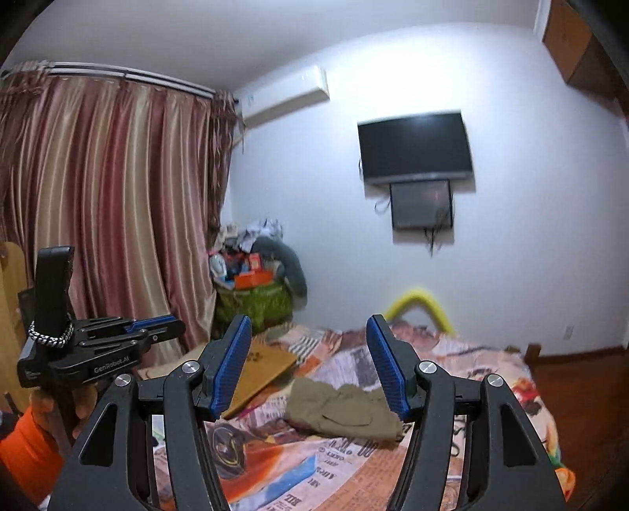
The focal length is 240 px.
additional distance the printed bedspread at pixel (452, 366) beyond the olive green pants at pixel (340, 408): 0.12 metres
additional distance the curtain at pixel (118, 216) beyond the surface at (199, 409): 1.19 metres
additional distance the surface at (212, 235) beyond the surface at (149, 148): 0.65 metres
